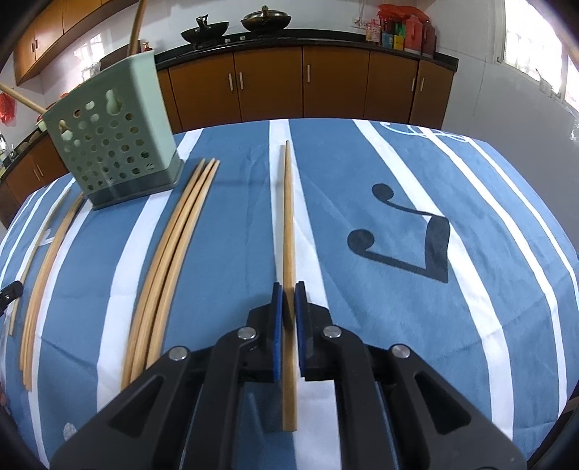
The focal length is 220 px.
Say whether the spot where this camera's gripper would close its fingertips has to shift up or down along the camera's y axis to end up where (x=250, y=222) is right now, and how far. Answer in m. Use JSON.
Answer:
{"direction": "up", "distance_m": 0.047}

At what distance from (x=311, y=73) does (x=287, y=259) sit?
4.272 ft

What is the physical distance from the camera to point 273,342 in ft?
0.237

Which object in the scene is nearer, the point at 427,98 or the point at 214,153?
the point at 214,153

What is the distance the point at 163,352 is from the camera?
0.105m

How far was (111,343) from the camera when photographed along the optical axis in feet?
0.338

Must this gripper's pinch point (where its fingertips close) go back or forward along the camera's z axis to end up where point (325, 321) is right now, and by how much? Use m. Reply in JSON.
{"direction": "back", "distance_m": 0.045}

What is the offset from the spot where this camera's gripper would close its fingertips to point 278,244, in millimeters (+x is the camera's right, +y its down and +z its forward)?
(-8, -30, 27)

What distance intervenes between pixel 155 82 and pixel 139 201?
12.5cm

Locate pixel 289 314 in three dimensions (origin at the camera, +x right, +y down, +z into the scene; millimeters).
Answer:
(0, 42, 114)

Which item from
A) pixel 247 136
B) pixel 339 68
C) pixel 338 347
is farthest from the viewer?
pixel 339 68

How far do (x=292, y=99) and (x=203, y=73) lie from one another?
1.809ft

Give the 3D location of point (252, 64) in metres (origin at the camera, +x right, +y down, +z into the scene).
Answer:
(-0.201, -0.937, 0.943)

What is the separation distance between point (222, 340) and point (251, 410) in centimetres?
5.6

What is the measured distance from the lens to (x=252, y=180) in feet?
0.676

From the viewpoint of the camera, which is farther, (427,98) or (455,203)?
(427,98)

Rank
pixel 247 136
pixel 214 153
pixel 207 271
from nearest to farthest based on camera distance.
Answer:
pixel 207 271
pixel 214 153
pixel 247 136

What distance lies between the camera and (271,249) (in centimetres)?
15.4

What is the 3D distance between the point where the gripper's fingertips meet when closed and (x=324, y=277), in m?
0.025

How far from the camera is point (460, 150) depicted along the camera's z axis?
27.5cm

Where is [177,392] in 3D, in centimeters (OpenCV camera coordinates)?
(-3.1, 4.5, 4.5)

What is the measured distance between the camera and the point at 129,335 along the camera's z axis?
109 mm

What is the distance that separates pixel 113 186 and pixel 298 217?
20.3 centimetres

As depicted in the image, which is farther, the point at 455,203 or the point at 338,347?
the point at 455,203

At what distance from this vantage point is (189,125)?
114.5 cm

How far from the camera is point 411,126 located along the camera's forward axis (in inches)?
12.55

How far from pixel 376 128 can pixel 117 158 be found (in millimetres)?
343
